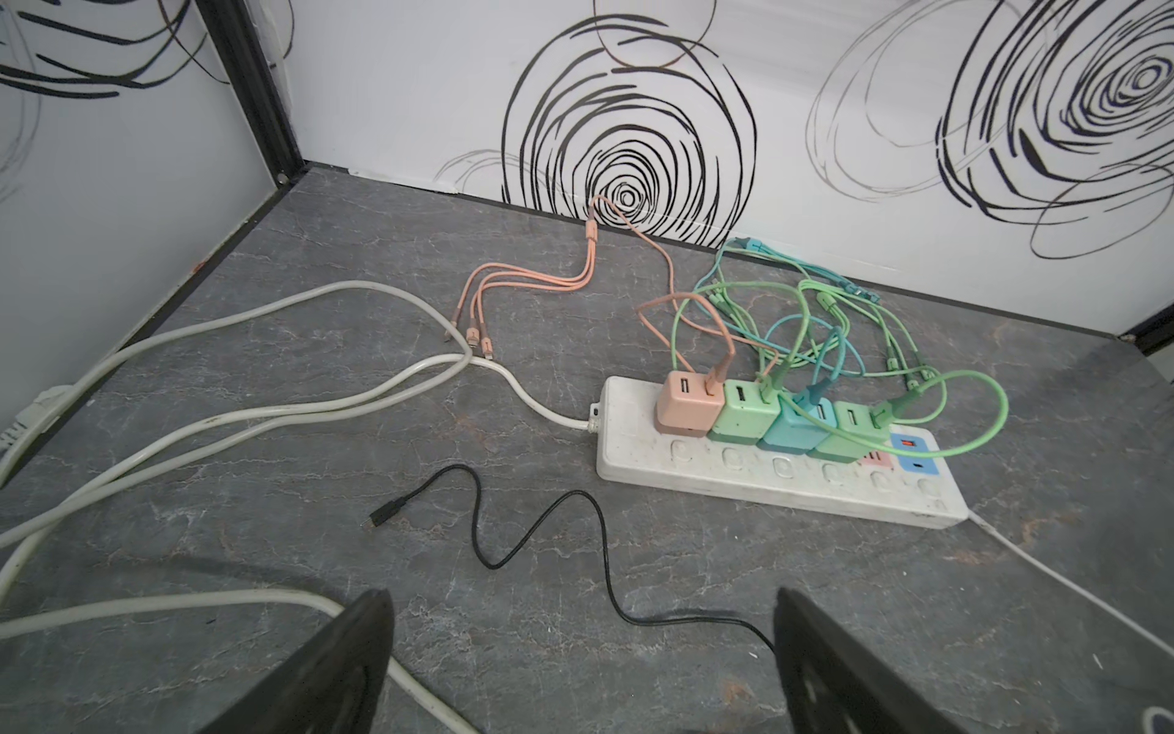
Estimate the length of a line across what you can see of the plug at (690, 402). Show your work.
Real span ≈ 4.7 cm
Opposite edges: (684, 434), (696, 374)
Span in pixels = √((696 - 684)² + (434 - 374)²) = 61 px
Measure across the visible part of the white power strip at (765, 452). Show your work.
Real span ≈ 30.2 cm
Opposite edges: (599, 426), (955, 483)
Span in pixels = √((955 - 599)² + (483 - 426)²) = 361 px
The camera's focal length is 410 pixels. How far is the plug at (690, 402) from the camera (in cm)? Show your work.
Distance from the camera = focal length × real span / span in pixels = 410 × 4.7 / 61 = 31.6 cm
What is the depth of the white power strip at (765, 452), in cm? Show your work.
Distance from the camera = focal length × real span / span in pixels = 410 × 30.2 / 361 = 34.3 cm
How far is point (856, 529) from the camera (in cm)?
33.7
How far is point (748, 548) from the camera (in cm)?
31.3
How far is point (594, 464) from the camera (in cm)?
33.3
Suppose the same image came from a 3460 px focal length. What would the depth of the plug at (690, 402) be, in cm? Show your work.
Distance from the camera = focal length × real span / span in pixels = 3460 × 4.7 / 61 = 266.6 cm
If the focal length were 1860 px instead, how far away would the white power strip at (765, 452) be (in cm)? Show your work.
Distance from the camera = focal length × real span / span in pixels = 1860 × 30.2 / 361 = 155.6 cm
